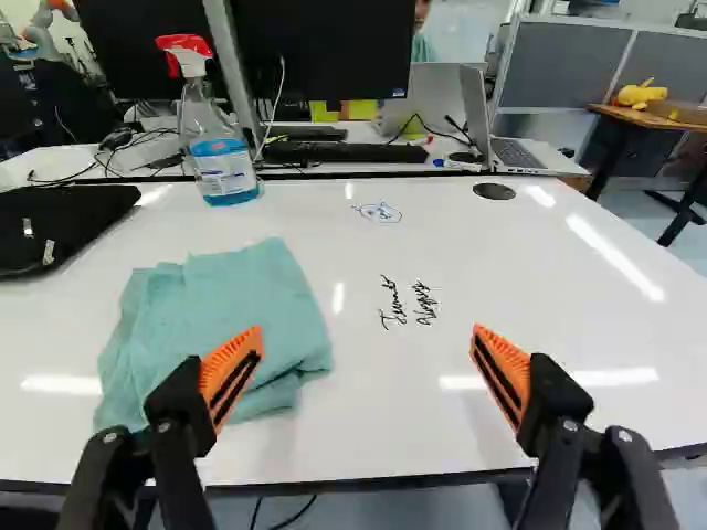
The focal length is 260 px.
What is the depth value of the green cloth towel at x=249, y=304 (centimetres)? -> It's roughly 28.3 centimetres from the lens.
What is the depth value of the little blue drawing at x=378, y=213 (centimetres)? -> It's roughly 51.1 centimetres from the lens.
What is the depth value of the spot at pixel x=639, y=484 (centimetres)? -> It's roughly 8.3 centimetres from the lens.
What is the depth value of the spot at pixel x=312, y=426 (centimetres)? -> It's roughly 22.0 centimetres from the lens.
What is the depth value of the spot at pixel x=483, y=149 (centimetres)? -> It's roughly 68.4 centimetres from the lens.
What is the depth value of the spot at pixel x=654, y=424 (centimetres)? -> It's roughly 21.8 centimetres from the lens.
